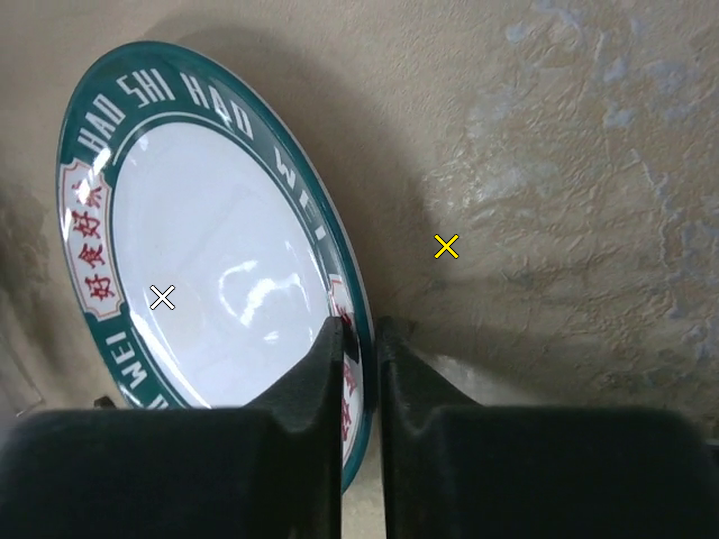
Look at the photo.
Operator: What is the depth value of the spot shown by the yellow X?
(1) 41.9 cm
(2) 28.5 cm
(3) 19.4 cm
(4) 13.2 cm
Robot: 4
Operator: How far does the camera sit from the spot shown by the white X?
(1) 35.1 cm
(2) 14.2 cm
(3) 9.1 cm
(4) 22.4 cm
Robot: 4
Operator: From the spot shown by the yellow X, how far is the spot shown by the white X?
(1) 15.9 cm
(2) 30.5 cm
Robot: 1
